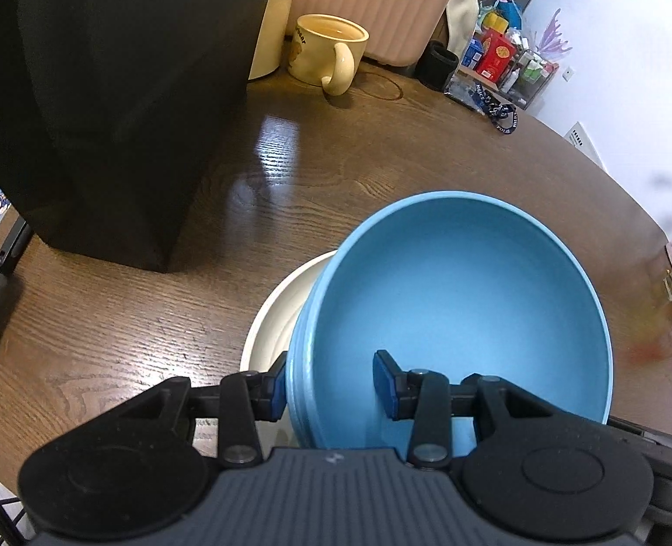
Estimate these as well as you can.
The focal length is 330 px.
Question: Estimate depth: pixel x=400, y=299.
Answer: Maybe 16.6 cm.

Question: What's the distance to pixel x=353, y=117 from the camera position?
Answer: That's 36.6 cm.

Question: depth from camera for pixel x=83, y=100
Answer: 8.8 cm from the camera.

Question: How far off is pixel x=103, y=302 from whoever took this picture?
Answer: That's 20.2 cm.

